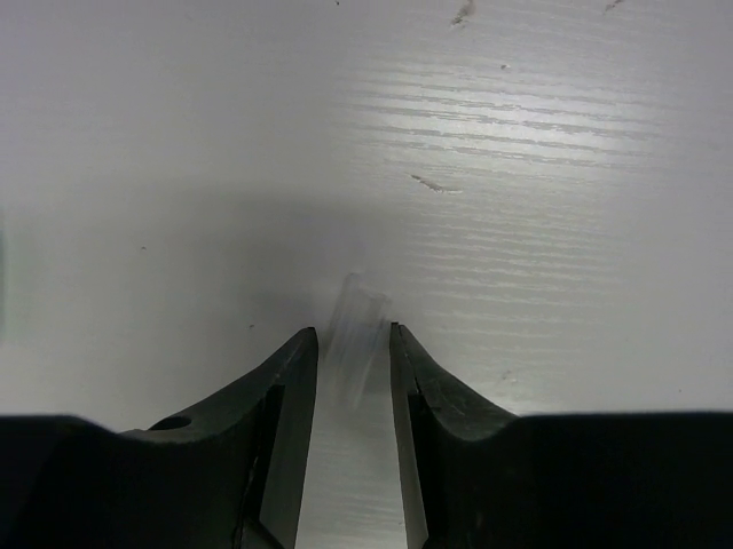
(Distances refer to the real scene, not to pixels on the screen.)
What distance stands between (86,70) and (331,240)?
94mm

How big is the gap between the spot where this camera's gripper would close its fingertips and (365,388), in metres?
0.023

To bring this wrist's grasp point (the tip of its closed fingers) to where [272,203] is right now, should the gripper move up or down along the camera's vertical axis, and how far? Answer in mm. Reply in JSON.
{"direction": "up", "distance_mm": 44}

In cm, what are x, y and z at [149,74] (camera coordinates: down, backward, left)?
(-6.4, -14.1, 6.9)

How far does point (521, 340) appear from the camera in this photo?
0.156 meters

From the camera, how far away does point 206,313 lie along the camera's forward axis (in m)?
0.155

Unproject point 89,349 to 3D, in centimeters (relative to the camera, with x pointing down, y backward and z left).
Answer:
(2.5, -15.7, 9.7)

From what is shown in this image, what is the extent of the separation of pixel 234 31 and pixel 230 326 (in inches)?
3.74

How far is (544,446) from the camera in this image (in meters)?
0.032

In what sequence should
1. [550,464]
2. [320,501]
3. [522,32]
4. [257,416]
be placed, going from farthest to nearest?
[320,501], [522,32], [257,416], [550,464]

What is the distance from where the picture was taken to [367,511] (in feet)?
0.550

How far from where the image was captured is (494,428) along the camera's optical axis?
0.223 feet

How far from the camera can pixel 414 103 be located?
143mm

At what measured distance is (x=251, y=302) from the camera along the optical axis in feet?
0.505

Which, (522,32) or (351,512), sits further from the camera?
(351,512)

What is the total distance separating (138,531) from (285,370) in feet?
0.195

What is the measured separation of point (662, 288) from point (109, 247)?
0.617ft

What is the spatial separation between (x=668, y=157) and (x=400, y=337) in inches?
4.19

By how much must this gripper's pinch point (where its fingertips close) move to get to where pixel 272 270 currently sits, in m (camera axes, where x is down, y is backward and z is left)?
(-0.022, -0.003, 0.027)

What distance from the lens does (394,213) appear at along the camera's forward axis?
149 millimetres

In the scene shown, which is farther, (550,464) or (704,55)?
(704,55)

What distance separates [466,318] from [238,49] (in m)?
0.114

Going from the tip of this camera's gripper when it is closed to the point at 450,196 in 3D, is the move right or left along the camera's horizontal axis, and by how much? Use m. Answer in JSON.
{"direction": "right", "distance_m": 0.032}

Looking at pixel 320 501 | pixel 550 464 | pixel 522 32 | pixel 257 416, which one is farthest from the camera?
pixel 320 501

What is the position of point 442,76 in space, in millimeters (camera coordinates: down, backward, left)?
(-63, -142, -23)

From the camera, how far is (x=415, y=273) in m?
0.152
